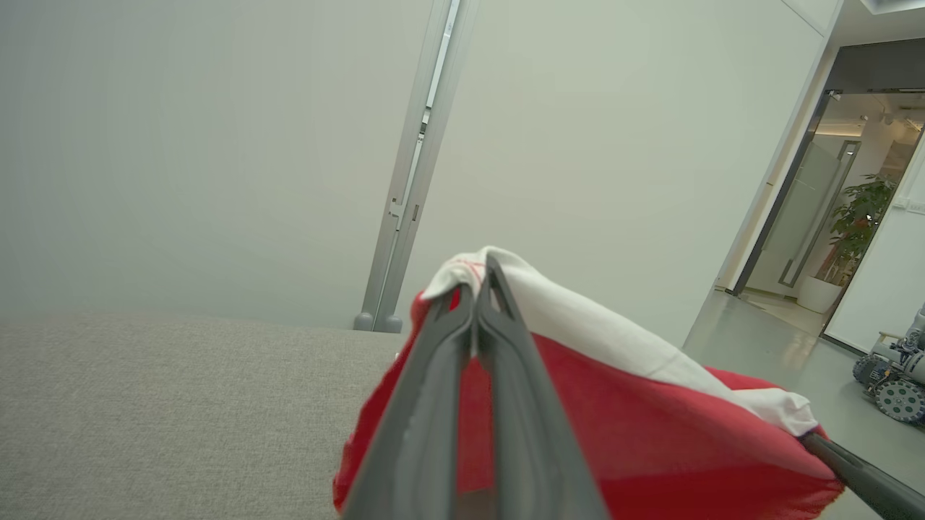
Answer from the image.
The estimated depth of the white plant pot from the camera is 3588 mm.
